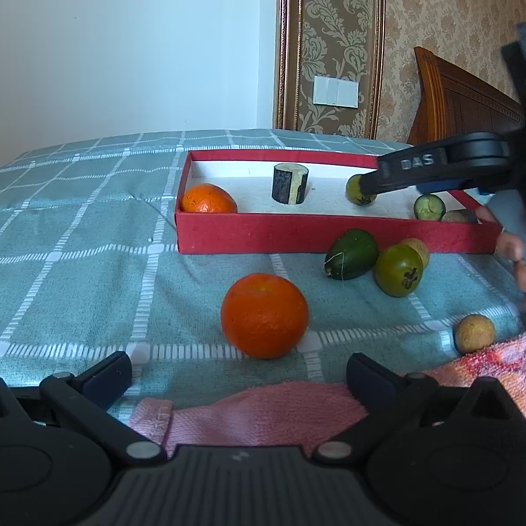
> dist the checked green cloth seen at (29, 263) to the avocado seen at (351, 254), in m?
Approximately 0.244 metres.
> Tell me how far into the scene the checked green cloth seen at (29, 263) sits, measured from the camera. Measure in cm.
It's 22.4 centimetres away.
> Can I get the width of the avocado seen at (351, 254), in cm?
roughly 3.0 centimetres
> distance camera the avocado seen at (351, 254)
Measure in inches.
It's about 8.1 inches away.
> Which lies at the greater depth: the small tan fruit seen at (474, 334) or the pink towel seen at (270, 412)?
The small tan fruit is further.
